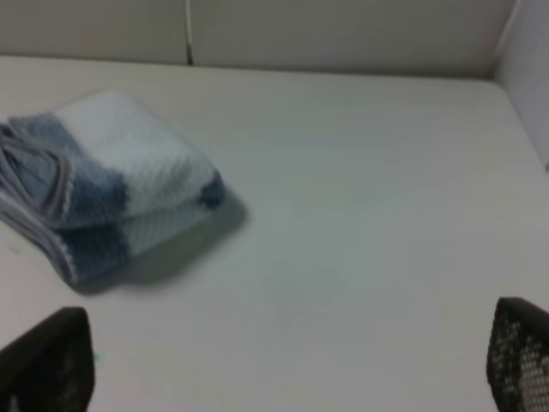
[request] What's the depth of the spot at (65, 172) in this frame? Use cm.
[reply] about 39.8cm
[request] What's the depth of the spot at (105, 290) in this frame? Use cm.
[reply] about 43.8cm
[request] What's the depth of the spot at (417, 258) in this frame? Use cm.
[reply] about 48.1cm
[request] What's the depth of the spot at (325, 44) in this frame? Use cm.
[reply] about 65.4cm
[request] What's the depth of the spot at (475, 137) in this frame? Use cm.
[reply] about 60.4cm
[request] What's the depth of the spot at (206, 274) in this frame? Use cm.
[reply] about 45.6cm
